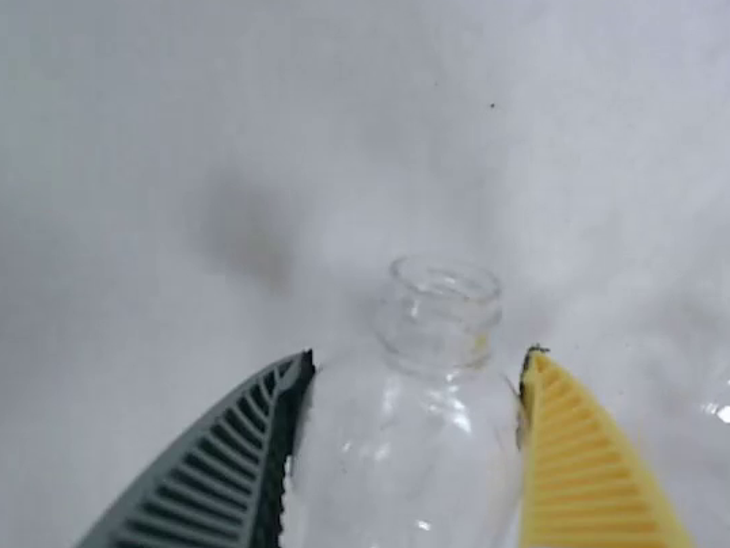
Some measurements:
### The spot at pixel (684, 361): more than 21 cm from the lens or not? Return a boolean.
False

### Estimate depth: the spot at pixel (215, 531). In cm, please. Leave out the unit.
8.3

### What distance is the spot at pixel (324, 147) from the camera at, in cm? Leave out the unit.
12.8

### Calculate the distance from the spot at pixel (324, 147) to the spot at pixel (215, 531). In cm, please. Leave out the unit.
7.7

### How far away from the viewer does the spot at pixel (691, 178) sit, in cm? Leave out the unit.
13.1

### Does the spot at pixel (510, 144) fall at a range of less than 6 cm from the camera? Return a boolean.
False

